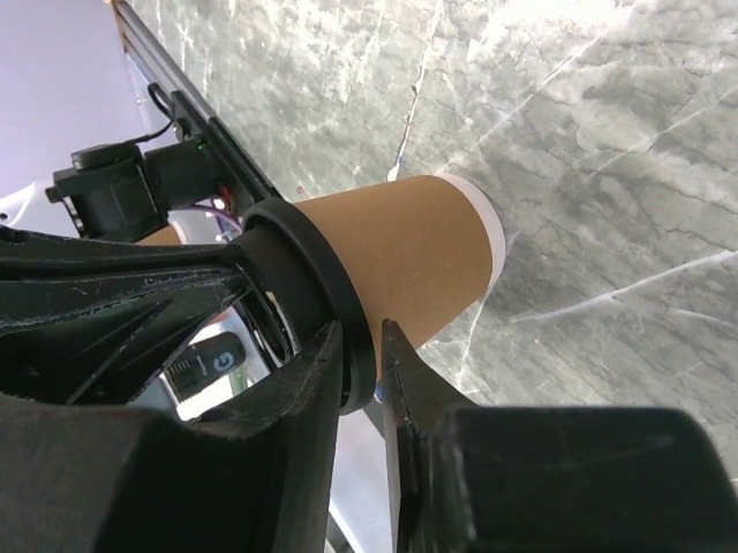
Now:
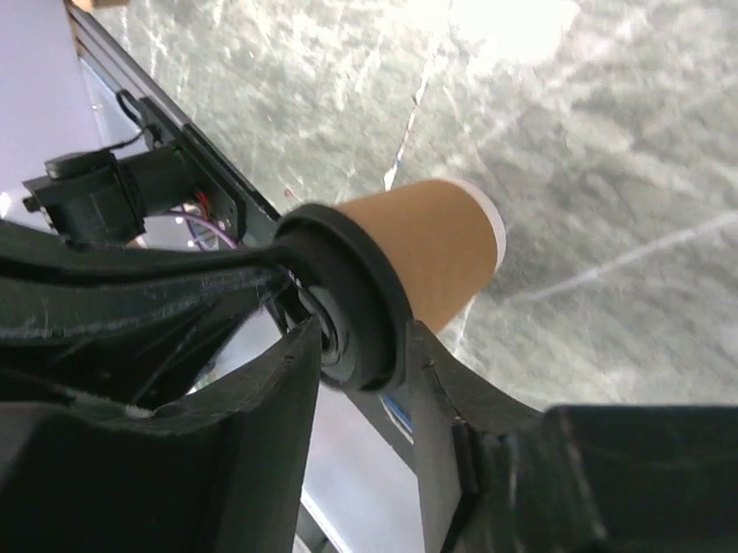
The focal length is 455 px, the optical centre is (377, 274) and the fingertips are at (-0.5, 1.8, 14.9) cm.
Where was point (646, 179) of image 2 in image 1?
[671, 184]
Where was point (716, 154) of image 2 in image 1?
out of view
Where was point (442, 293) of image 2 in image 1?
[414, 304]
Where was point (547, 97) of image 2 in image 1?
[554, 83]
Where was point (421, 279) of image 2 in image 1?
[386, 287]
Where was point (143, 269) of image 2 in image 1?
[78, 262]
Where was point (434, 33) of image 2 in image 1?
[432, 12]
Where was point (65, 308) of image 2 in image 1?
out of view
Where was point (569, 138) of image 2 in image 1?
[579, 134]
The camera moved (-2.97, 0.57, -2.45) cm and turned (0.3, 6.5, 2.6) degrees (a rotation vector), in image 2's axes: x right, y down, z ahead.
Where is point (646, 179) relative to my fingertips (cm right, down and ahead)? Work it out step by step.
In image 1: (671, 184)
Lens distortion: small
Without the rotation = (671, 184) rotated by (-0.3, -6.5, -2.6) degrees = (598, 181)
Disparity in x = 598 - 646 = -48 px
Pixels from centre = 598 - 377 = 221 px
Depth = (focal length × move right - pixels from centre × move ahead) / disparity = (455 × (-2.97) - 221 × (-2.45)) / (-48) = (-1351.35 - (-541.45)) / (-48) = -809.9 / (-48) = 16.9 cm
Right of the camera = (x - centre x) × depth / focal length = (646 - 377) × 16.9 / 455 = 10.0 cm
Down from the camera = (y - centre y) × depth / focal length = (179 - 274) × 16.9 / 455 = -3.5 cm
Offset = (right, down, depth) - fingertips = (10.0, -3.5, 16.9) - (-0.5, 1.8, 14.9) = (10.5, -5.3, 2.0) cm
Is that point where the fingertips would close? no
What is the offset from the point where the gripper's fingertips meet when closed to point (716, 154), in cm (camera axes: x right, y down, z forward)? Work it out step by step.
In image 1: out of view, so can't triangulate
Estimated depth ≈ 15.1 cm
Right of the camera ≈ 11.4 cm
Down from the camera ≈ -4.0 cm
Offset = (right, down, depth) - fingertips = (11.4, -4.0, 15.1) - (-0.5, 1.8, 14.9) = (11.9, -5.8, 0.2) cm
Is that point where the fingertips would close? no
